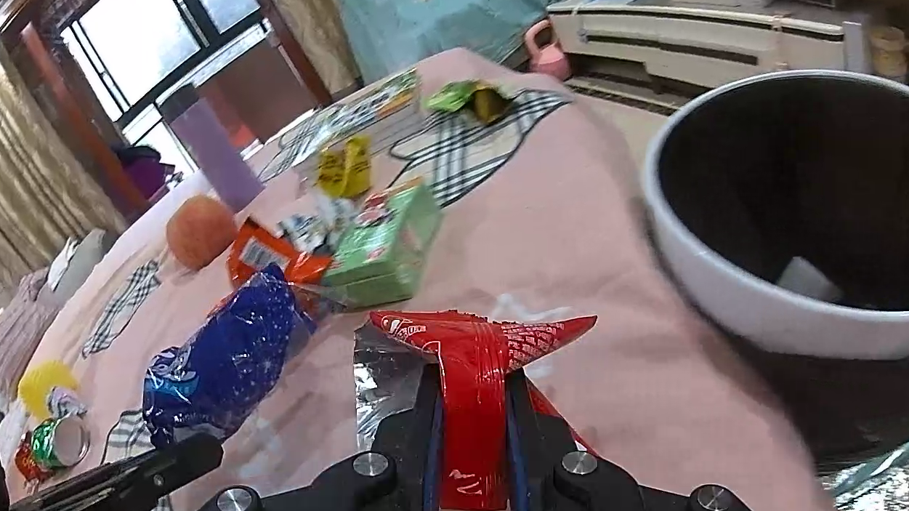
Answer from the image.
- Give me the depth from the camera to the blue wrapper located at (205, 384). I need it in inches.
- 6.7 inches.
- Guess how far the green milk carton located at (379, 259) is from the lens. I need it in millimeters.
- 244 millimeters.
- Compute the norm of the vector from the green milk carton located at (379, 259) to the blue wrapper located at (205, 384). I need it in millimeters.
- 115 millimeters.
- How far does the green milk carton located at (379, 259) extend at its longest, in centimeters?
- 9.4 centimeters.
